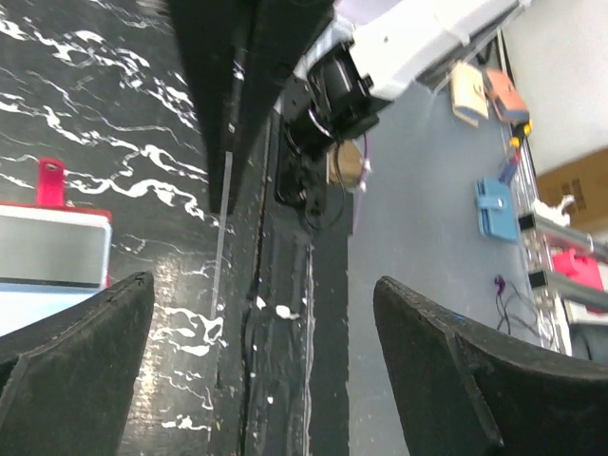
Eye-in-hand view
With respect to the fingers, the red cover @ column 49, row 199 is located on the left.
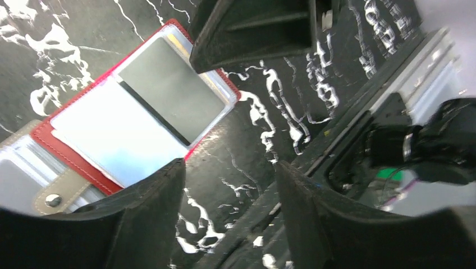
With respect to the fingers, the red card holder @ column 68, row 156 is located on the left.
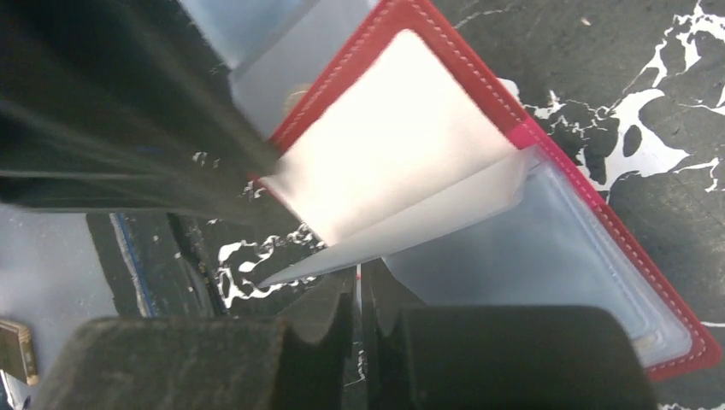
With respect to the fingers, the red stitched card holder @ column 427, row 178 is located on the right.
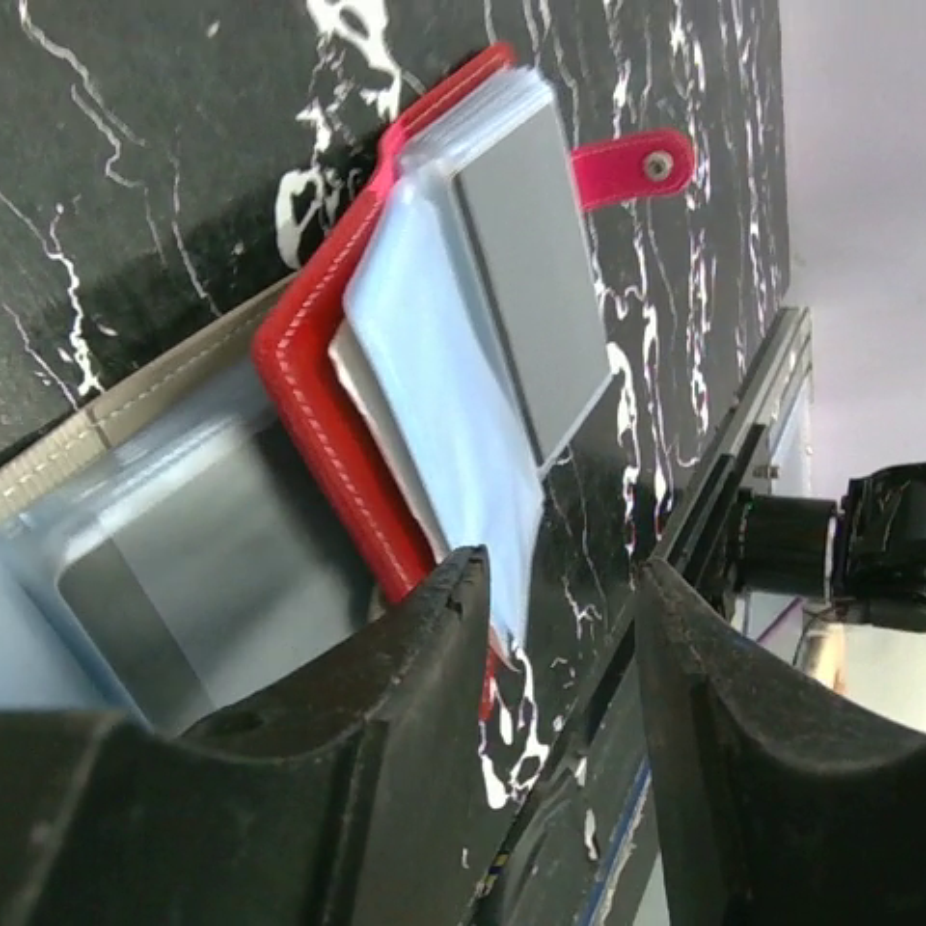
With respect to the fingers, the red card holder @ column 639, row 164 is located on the right.
